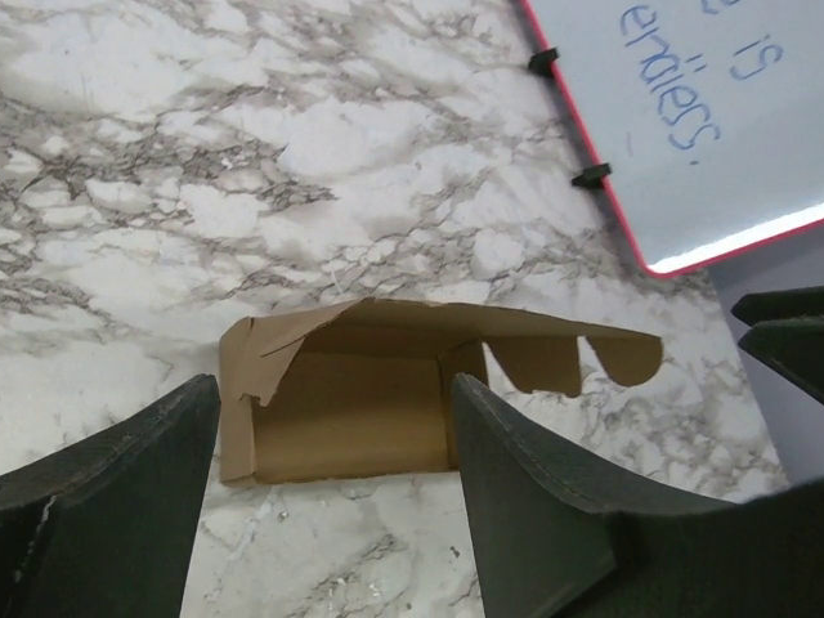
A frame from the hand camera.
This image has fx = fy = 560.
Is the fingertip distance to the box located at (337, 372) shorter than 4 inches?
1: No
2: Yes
1: No
